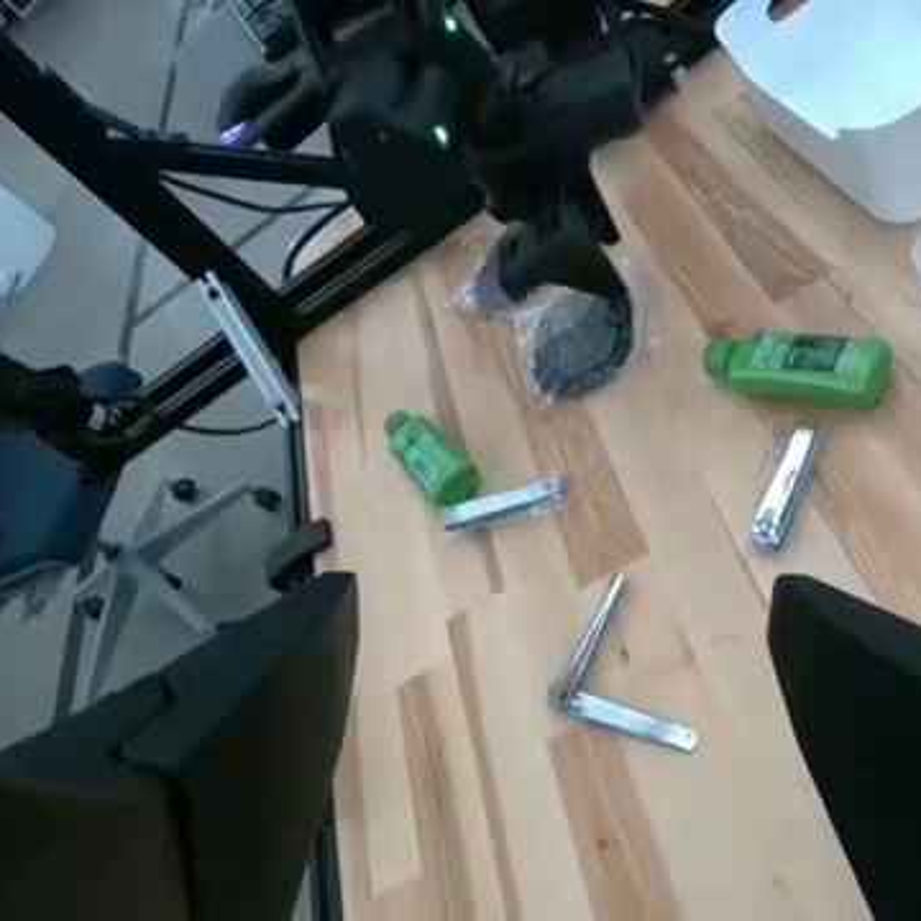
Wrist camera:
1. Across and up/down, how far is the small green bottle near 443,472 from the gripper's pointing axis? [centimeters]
3.8cm left and 14.1cm down
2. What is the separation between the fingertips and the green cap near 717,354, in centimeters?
About 40.3cm
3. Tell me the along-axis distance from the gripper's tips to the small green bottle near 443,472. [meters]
About 0.416m
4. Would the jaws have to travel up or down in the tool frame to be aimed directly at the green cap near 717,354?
Down
